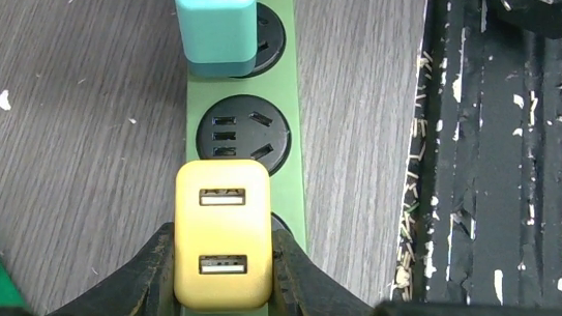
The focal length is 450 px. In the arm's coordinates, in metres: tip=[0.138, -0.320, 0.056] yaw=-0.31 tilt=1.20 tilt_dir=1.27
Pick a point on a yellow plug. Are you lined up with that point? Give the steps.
Yellow plug: at (222, 187)
Spot straight below the gripper: (222, 237)
Offset right in the image ≈ 0.002 m
Offset up in the image ≈ 0.007 m
Image right, in the arm's axes = (cos(yaw), sin(yaw)) = (cos(-0.31), sin(-0.31)) = (0.952, -0.305)
Image up, in the arm's axes = (-sin(yaw), cos(yaw)) = (0.305, 0.952)
Move = offset right × image right + offset up × image up = 0.002 × (0.952, -0.305) + 0.007 × (0.305, 0.952) = (0.004, 0.006) m
Target = tip + move = (0.138, -0.320) + (0.004, 0.006) = (0.142, -0.314) m
Length of the move = √(0.004² + 0.006²) = 0.007 m
Lined up (within 0.02 m)? 0.007 < 0.02, so yes
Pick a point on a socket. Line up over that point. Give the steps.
Socket: at (243, 132)
Spot straight below the gripper: (222, 237)
Offset right in the image ≈ 0.008 m
Offset up in the image ≈ 0.043 m
Image right, in the arm's axes = (cos(yaw), sin(yaw)) = (cos(-0.31), sin(-0.31)) = (0.952, -0.305)
Image up, in the arm's axes = (-sin(yaw), cos(yaw)) = (0.305, 0.952)
Move = offset right × image right + offset up × image up = 0.008 × (0.952, -0.305) + 0.043 × (0.305, 0.952) = (0.021, 0.038) m
Target = tip + move = (0.138, -0.320) + (0.021, 0.038) = (0.159, -0.282) m
Length of the move = √(0.021² + 0.038²) = 0.043 m
Lined up already (within 0.02 m)? 0.043 ≥ 0.02, so no
